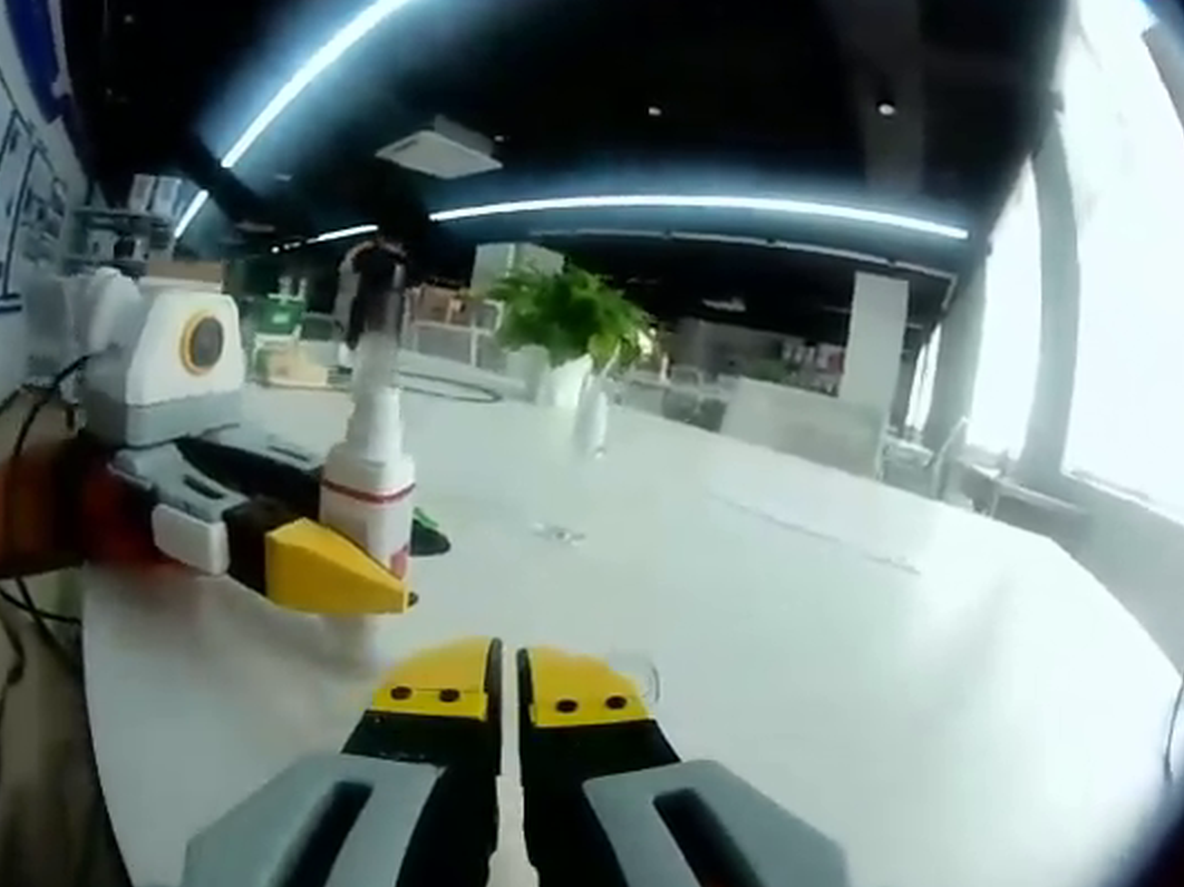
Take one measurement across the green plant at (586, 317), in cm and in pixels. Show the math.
Real size ~ 31.5 cm
Edges: (505, 310), (649, 323)
Size in pixels = sqrt((649 - 505)**2 + (323 - 310)**2) = 145 px
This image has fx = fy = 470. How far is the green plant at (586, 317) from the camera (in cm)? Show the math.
Depth = focal length * real size / size in pixels = 470 * 31.5 / 145 = 102.1 cm
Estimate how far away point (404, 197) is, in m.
4.829
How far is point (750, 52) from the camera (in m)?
1.798
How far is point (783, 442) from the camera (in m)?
1.090
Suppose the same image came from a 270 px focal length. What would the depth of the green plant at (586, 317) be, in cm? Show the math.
Depth = focal length * real size / size in pixels = 270 * 31.5 / 145 = 58.7 cm
